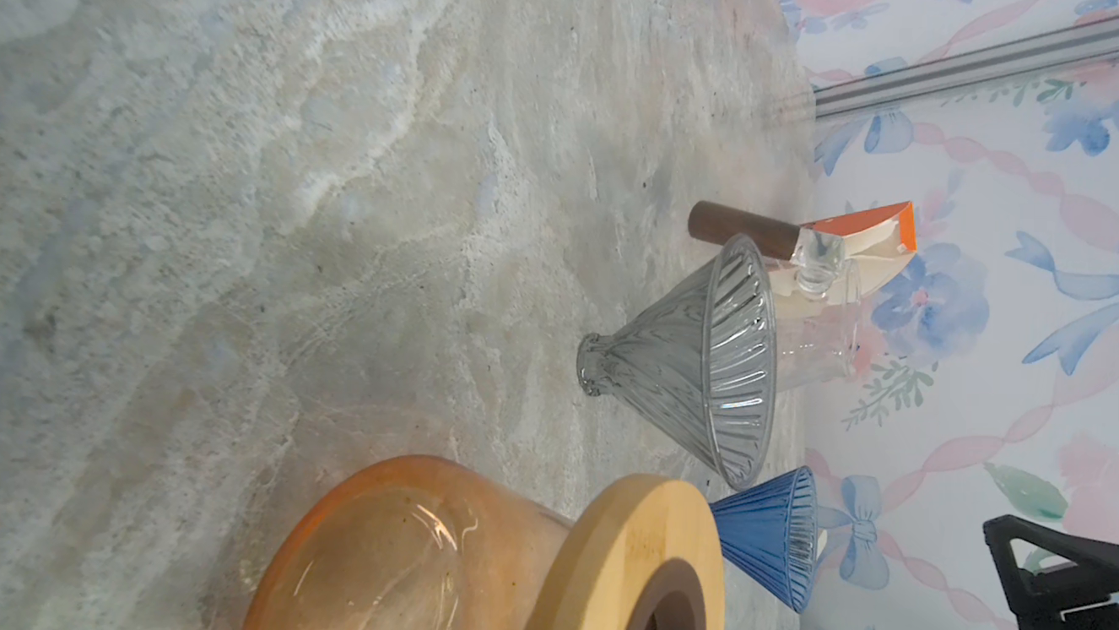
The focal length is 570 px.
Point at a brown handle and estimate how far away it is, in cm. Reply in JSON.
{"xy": [715, 220], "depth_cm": 34.3}
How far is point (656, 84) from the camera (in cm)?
37.2
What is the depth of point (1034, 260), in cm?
71.2
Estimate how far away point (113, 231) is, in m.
0.130
